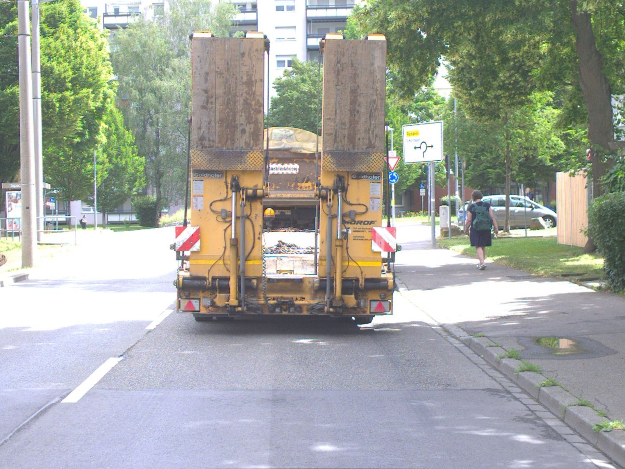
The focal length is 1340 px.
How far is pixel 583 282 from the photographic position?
2272 cm

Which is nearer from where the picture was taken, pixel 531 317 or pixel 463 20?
pixel 531 317

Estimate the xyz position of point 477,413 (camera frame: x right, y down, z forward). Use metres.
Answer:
(1.24, 1.33, 10.07)

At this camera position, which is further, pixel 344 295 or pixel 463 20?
pixel 463 20

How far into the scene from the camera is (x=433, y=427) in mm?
9411

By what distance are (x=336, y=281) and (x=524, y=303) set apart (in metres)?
5.38

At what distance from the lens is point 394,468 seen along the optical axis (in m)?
8.00

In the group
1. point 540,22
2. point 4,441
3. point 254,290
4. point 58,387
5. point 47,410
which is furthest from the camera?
point 540,22

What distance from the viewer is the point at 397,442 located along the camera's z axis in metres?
8.80

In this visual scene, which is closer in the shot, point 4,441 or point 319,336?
point 4,441

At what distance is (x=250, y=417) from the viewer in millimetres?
9751

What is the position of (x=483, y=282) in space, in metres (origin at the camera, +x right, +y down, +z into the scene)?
(3.10, 0.86, 24.32)

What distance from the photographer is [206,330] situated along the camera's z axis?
16454 millimetres

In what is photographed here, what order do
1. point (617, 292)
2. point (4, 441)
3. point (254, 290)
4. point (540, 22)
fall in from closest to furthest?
point (4, 441) → point (254, 290) → point (617, 292) → point (540, 22)

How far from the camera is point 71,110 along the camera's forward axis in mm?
62017

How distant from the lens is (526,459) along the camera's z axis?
8.28 meters

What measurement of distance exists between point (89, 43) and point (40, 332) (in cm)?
4844

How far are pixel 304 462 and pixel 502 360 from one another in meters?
5.41

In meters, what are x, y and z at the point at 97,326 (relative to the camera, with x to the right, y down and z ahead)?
(-2.70, 1.15, 16.83)

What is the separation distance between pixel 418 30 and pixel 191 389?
18.3 m

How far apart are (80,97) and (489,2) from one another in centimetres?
3776

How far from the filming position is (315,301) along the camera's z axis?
50.1 feet

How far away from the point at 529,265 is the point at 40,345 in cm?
1522
